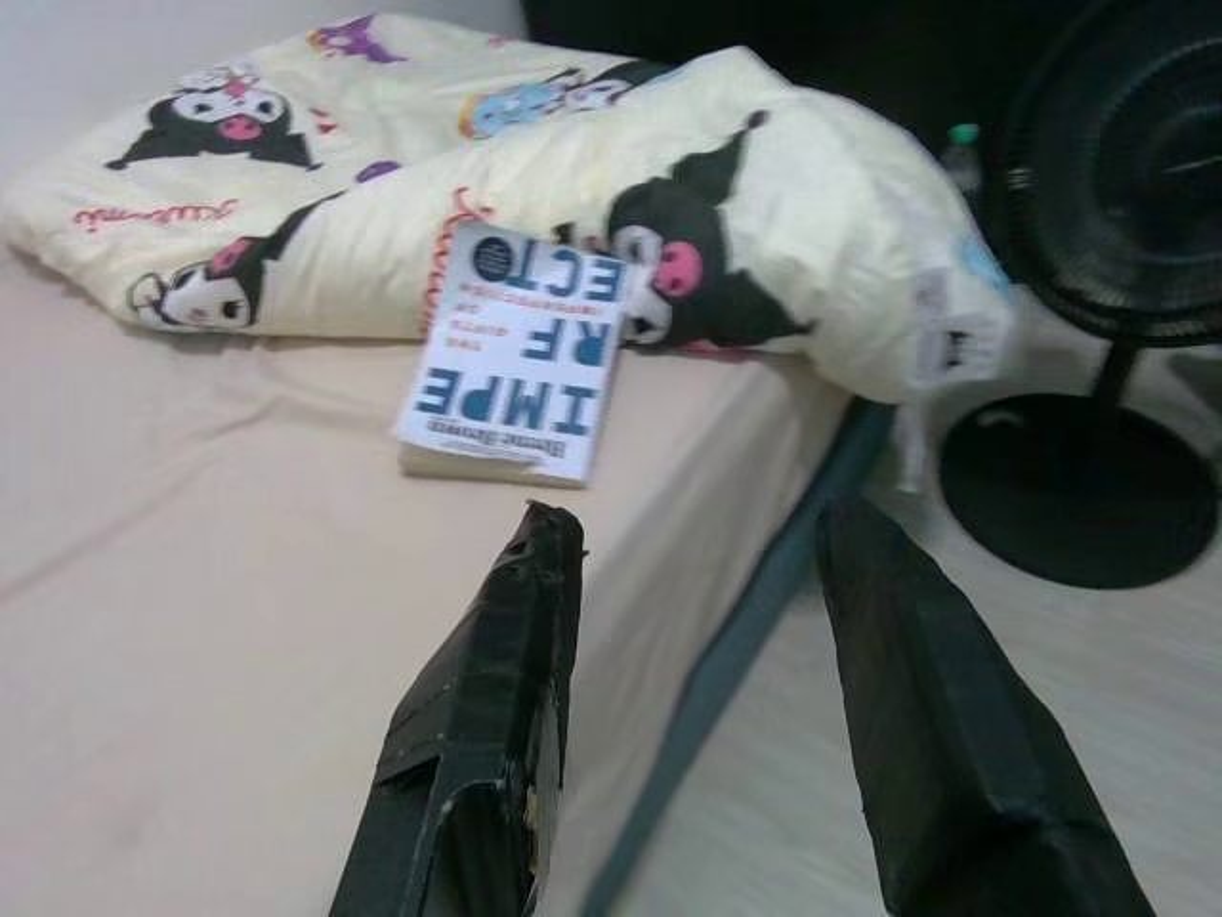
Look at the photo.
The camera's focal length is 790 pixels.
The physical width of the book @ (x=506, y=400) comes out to 14.4 cm.
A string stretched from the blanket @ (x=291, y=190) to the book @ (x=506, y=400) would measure 43.7 cm.
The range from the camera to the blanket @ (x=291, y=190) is 82.9 cm.
